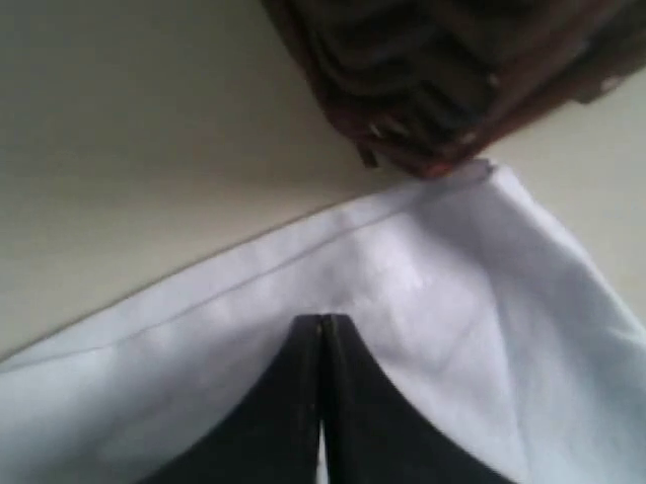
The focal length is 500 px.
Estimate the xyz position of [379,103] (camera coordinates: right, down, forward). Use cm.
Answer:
(1.1, -2.8, 10.0)

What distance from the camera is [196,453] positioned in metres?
0.07

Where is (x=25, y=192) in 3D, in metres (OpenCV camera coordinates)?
(-0.080, -0.013, 0.136)

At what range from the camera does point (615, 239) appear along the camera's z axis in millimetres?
116

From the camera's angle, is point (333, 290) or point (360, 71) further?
point (333, 290)

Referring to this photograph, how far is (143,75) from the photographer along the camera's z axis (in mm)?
134

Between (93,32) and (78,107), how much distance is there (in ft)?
0.07

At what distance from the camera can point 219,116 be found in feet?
0.43

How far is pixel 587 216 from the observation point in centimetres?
11.7

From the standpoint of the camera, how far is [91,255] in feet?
0.43

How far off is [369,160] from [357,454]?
0.247ft

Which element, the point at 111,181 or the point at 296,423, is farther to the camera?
the point at 111,181

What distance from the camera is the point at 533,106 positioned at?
0.09 m

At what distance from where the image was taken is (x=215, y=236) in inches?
5.04

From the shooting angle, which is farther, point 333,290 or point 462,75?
point 333,290

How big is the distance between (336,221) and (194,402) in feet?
0.18

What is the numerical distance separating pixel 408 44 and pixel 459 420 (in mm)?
86

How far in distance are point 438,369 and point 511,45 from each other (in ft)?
0.26

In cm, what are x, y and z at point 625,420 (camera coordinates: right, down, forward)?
(6.6, 3.9, 11.3)

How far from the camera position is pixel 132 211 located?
0.431 feet
